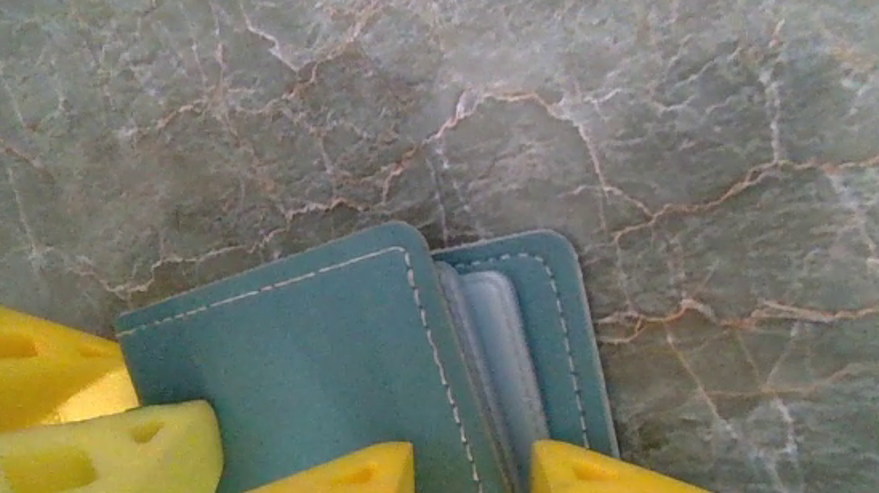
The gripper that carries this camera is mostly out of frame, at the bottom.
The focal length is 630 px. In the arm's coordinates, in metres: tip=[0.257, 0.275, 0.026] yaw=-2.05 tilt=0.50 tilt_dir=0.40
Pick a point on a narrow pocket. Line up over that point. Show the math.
Narrow pocket: at (495, 338)
Going straight down, the gripper lands at: (473, 470)
Error right in the image ≈ 0.002 m
Error up in the image ≈ 0.020 m
Image right, in the arm's axes = (cos(yaw), sin(yaw)) = (cos(-2.05), sin(-2.05)) = (-0.461, -0.887)
Image up, in the arm's axes = (-sin(yaw), cos(yaw)) = (0.887, -0.461)
Move = error right × image right + error up × image up = 0.002 × (-0.461, -0.887) + 0.020 × (0.887, -0.461) = (0.017, -0.011) m
New position = tip + move = (0.257, 0.275) + (0.017, -0.011) = (0.274, 0.264) m
Distance to move = √(0.017² + (-0.011)²) = 0.02025 m
Lined up already (within 0.02 m)? 0.02025 ≥ 0.02, so no
